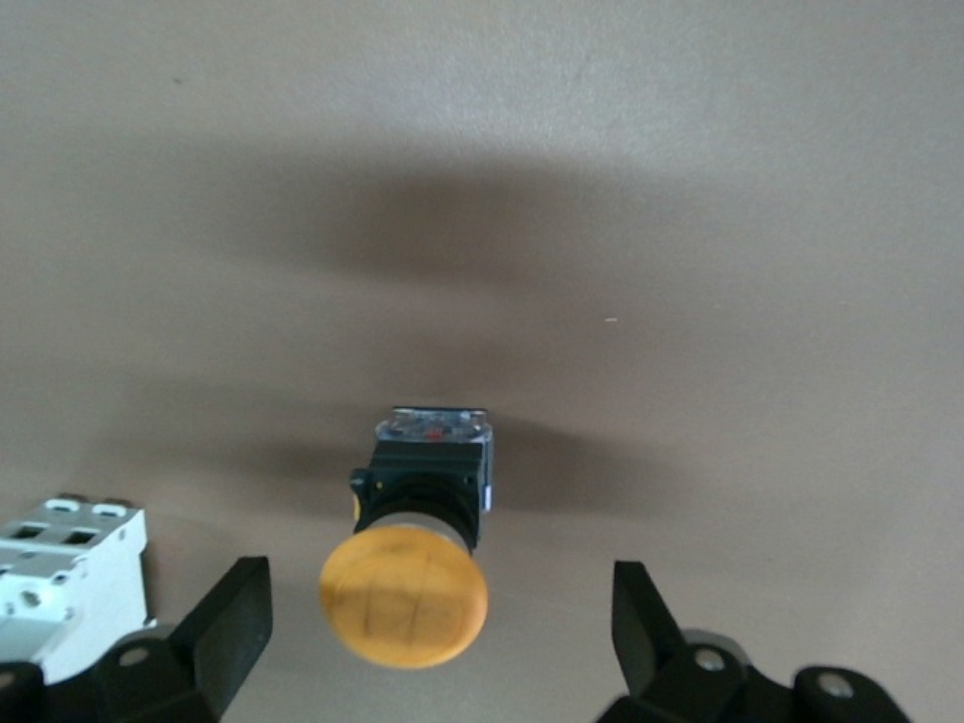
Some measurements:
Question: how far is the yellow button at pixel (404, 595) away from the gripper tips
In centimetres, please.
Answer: 3.6cm

